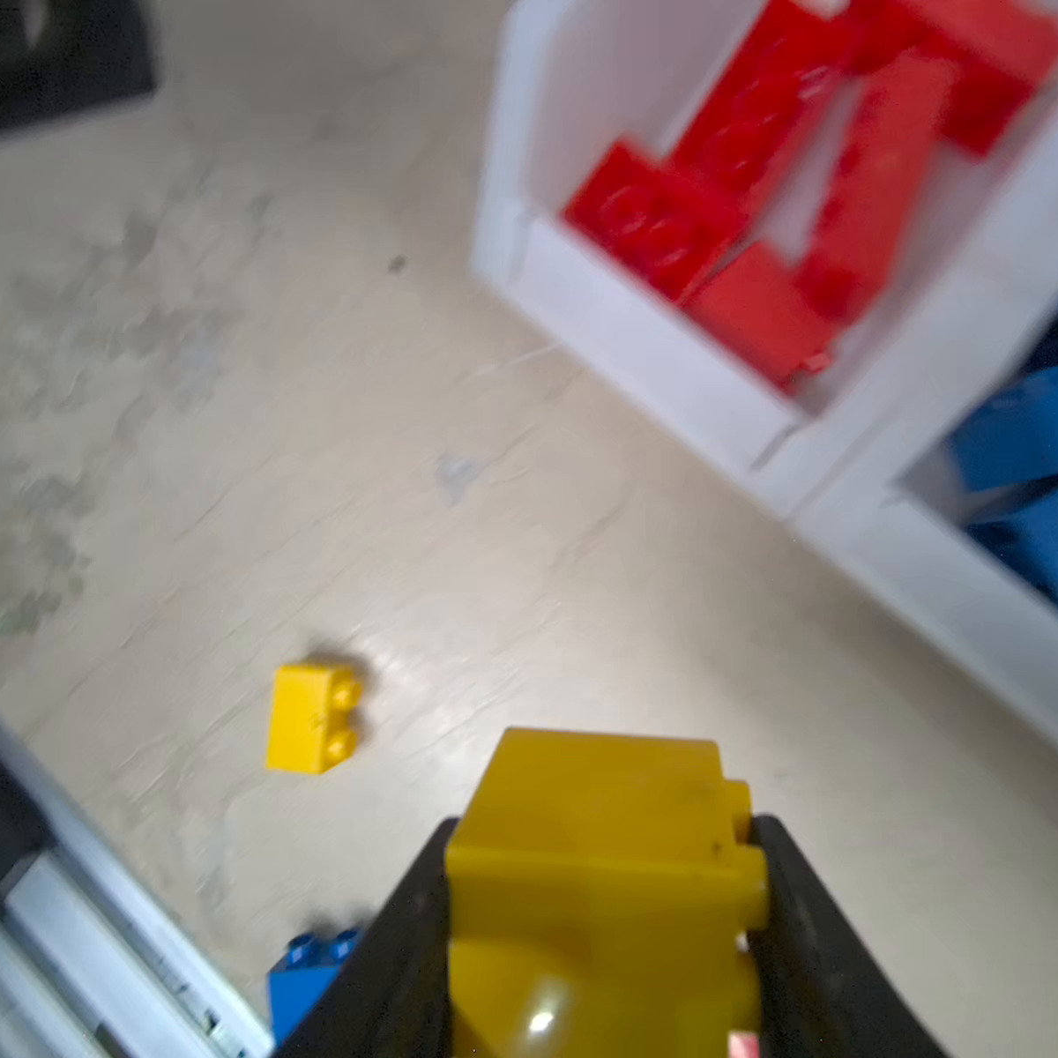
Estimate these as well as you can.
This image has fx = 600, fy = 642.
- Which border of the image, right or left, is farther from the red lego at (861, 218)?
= left
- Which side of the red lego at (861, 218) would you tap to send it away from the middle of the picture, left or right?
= left
